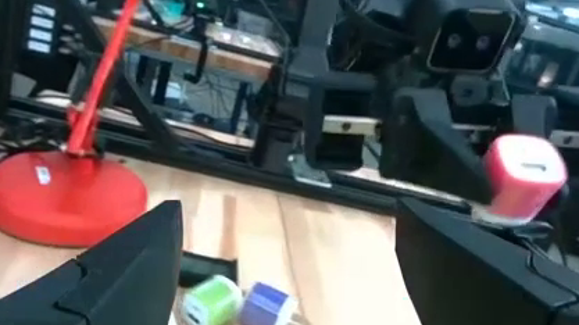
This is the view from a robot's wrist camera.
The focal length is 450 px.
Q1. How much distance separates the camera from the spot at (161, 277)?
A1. 8.8 cm

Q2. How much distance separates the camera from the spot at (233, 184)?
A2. 59.1 cm

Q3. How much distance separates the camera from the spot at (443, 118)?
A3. 25.4 cm

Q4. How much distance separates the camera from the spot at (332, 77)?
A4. 27.1 cm

